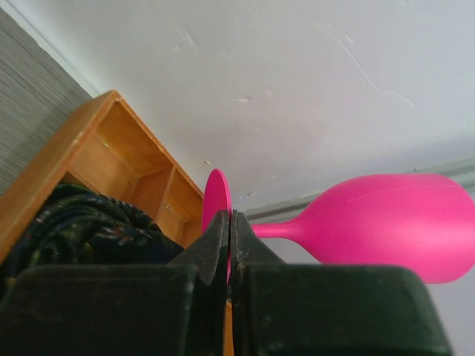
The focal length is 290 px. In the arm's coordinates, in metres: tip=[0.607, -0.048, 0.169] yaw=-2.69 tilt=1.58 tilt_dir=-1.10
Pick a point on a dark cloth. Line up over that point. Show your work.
Dark cloth: pixel (82, 226)
Spot straight below the gripper: (109, 250)
Gap right in the picture ~ -0.024 m
Gap up in the picture ~ 0.004 m
Picture right, in the arm's axes = (cos(yaw), sin(yaw)) = (cos(-2.69), sin(-2.69)) = (-0.900, -0.436)
Picture up, in the arm's axes = (-sin(yaw), cos(yaw)) = (0.436, -0.900)
Move = gap right * picture right + gap up * picture up = -0.024 * (-0.900, -0.436) + 0.004 * (0.436, -0.900) = (0.023, 0.007) m
Target = tip + move = (0.607, -0.048) + (0.023, 0.007) = (0.630, -0.041) m
Length of the move = sqrt(0.023**2 + 0.007**2) = 0.024 m
Lined up to begin with (within 0.02 m)? 0.024 >= 0.02, so no
